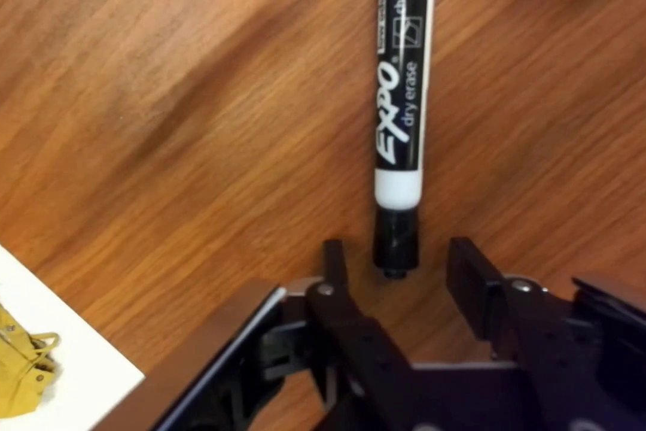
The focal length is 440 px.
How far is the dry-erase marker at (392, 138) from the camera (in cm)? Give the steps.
Physical size: about 1.8 cm
Edges: (374, 137), (424, 140)
Size in pixels = sqrt((424 - 374)^2 + (140 - 137)^2) = 50 px
Distance = focal length * physical size / size in pixels = 440 * 1.8 / 50 = 15.8 cm
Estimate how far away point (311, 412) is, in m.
0.189
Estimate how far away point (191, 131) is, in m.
0.169
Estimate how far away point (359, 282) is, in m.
0.185
